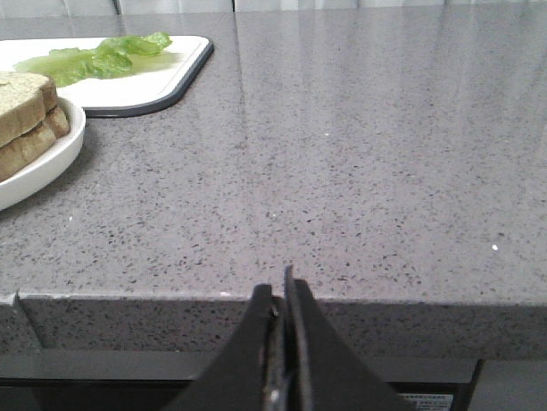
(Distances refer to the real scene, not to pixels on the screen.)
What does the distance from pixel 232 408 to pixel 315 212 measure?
7.31 inches

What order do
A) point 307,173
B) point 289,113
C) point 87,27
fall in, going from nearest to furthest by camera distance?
point 307,173, point 289,113, point 87,27

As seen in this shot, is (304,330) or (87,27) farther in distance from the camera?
(87,27)

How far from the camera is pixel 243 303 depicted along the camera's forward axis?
0.196 metres

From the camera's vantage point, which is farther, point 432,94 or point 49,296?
point 432,94

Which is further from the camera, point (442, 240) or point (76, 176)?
point (76, 176)

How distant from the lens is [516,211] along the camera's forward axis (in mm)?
239

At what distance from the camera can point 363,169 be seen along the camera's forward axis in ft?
0.928

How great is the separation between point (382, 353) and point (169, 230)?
12.4 cm

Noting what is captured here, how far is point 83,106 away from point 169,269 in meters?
0.222

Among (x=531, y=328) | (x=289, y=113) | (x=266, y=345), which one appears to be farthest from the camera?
(x=289, y=113)

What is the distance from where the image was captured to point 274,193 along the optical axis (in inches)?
10.37

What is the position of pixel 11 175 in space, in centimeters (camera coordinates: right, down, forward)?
(-16.6, -1.9, 28.1)

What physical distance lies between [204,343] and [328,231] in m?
0.083

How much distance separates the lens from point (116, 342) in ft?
0.695

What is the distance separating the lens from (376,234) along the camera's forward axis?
8.95 inches

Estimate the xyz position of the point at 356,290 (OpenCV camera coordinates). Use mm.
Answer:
(37, 38, 196)

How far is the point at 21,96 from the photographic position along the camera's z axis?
11.82 inches

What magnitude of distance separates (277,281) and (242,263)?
0.022 metres

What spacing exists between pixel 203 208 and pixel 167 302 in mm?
69

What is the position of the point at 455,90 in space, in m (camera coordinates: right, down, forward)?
(0.161, -0.101, 0.389)

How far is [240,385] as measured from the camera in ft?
0.232

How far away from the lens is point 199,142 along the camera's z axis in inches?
12.80
